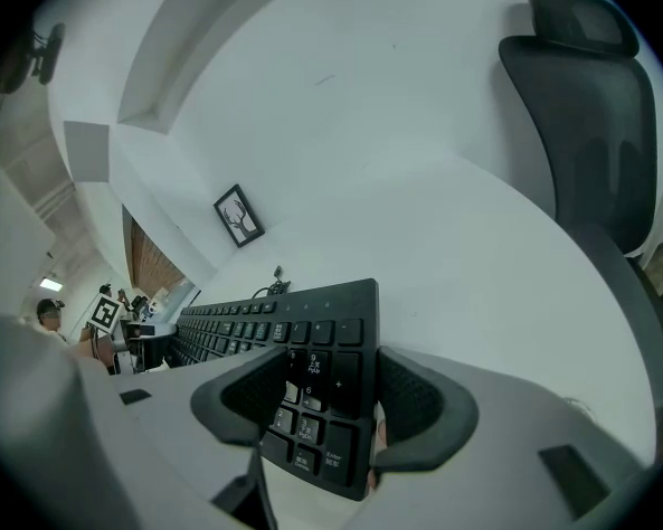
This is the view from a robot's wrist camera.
Say the depth of the point at (423, 116). Answer in cm. Digits only. 28.0
If you stretched a string from the point at (285, 233) straight to the point at (272, 150), how long would it be? Answer in cm. Digits only. 25.0
Camera distance of the point at (272, 150)? Answer in cm. Digits only. 41.6
Is the point at (318, 291) out past 30 cm from the camera? No.
From where this photo was taken, how far away is the point at (189, 217)? Answer in cm. Digits only. 49.9
